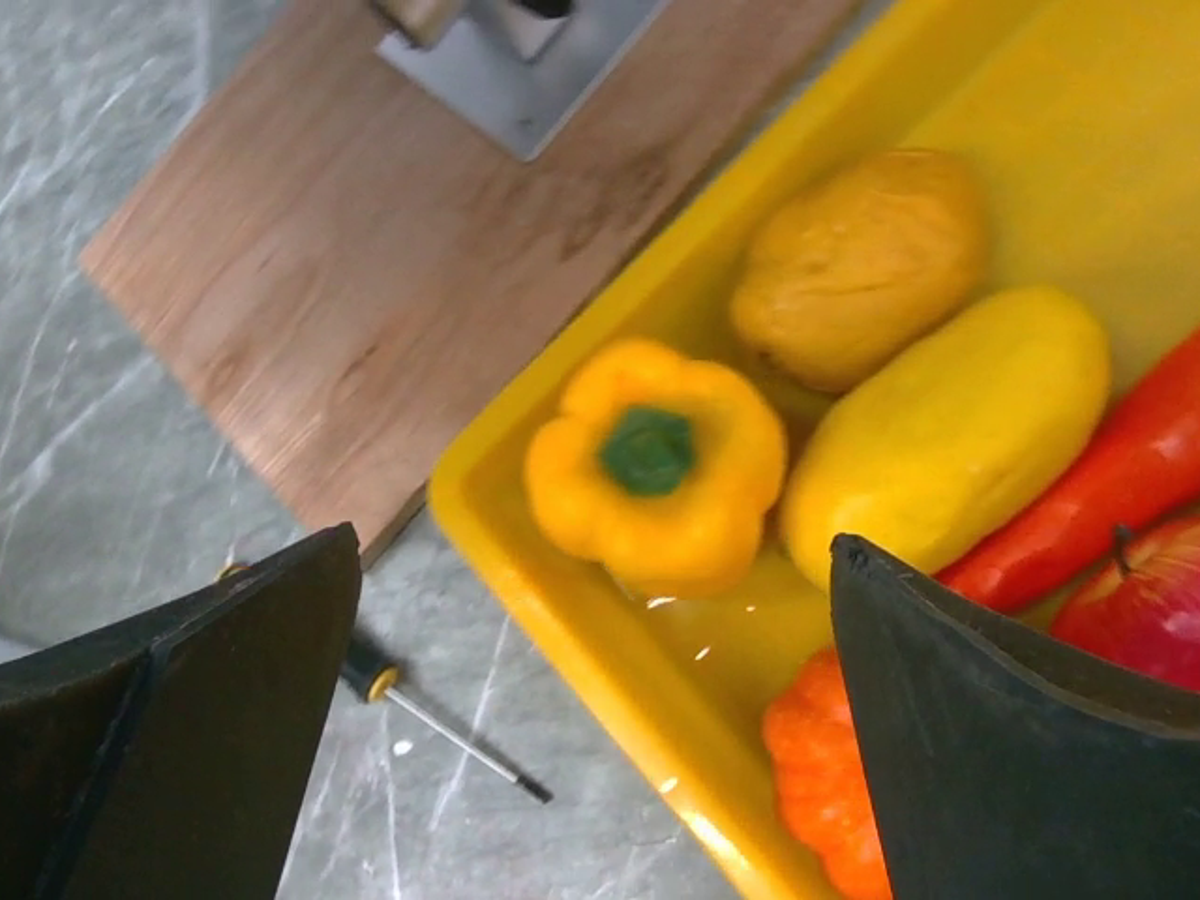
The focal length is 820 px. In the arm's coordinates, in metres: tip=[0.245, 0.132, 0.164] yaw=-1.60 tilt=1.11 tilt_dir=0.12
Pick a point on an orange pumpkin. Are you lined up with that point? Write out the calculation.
Orange pumpkin: pixel (824, 769)
Spot straight below the gripper: (683, 574)
Gap right in the image ≈ 0.034 m
Gap up in the image ≈ -0.053 m
Image right, in the arm's axes = (cos(yaw), sin(yaw)) = (cos(-1.60), sin(-1.60)) = (-0.029, -1.000)
Image up, in the arm's axes = (-sin(yaw), cos(yaw)) = (1.000, -0.029)
Move = gap right * image right + gap up * image up = 0.034 * (-0.029, -1.000) + (-0.053) * (1.000, -0.029) = (-0.054, -0.032) m
Goal = tip + move = (0.245, 0.132) + (-0.054, -0.032) = (0.191, 0.100) m
Distance to move = sqrt((-0.054)^2 + (-0.032)^2) = 0.063 m
Lined up (within 0.02 m)? 0.063 >= 0.02, so no
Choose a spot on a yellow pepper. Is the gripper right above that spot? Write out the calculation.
Yellow pepper: pixel (655, 469)
Spot straight below the gripper: (683, 574)
Gap right in the image ≈ -0.007 m
Gap up in the image ≈ 0.029 m
Image right, in the arm's axes = (cos(yaw), sin(yaw)) = (cos(-1.60), sin(-1.60)) = (-0.029, -1.000)
Image up, in the arm's axes = (-sin(yaw), cos(yaw)) = (1.000, -0.029)
Move = gap right * image right + gap up * image up = -0.007 * (-0.029, -1.000) + 0.029 * (1.000, -0.029) = (0.029, 0.006) m
Goal = tip + move = (0.245, 0.132) + (0.029, 0.006) = (0.274, 0.138) m
Distance to move = sqrt(0.029^2 + 0.006^2) = 0.030 m
Lined up (within 0.02 m)? 0.030 >= 0.02, so no
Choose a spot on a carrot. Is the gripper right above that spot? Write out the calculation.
Carrot: pixel (1180, 432)
Spot straight below the gripper: (683, 574)
Gap right in the image ≈ 0.137 m
Gap up in the image ≈ 0.040 m
Image right, in the arm's axes = (cos(yaw), sin(yaw)) = (cos(-1.60), sin(-1.60)) = (-0.029, -1.000)
Image up, in the arm's axes = (-sin(yaw), cos(yaw)) = (1.000, -0.029)
Move = gap right * image right + gap up * image up = 0.137 * (-0.029, -1.000) + 0.040 * (1.000, -0.029) = (0.036, -0.138) m
Goal = tip + move = (0.245, 0.132) + (0.036, -0.138) = (0.281, -0.006) m
Distance to move = sqrt(0.036^2 + (-0.138)^2) = 0.143 m
Lined up (within 0.02 m)? 0.143 >= 0.02, so no
